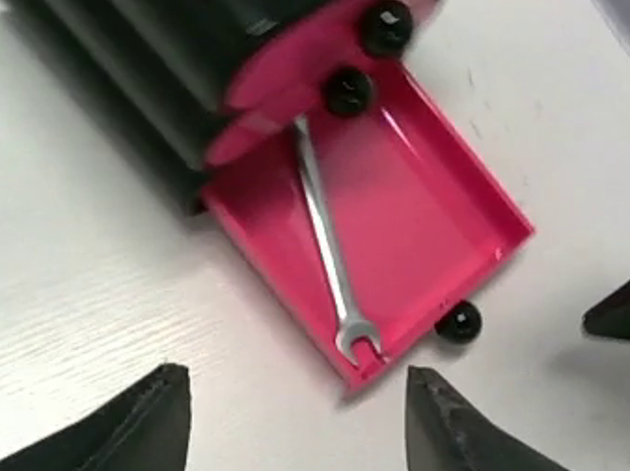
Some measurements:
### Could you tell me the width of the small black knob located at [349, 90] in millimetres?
28 mm.

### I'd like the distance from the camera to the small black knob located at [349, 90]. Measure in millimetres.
403 mm.

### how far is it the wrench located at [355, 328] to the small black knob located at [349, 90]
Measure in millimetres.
144 mm.

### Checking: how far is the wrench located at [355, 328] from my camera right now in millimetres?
456 mm.

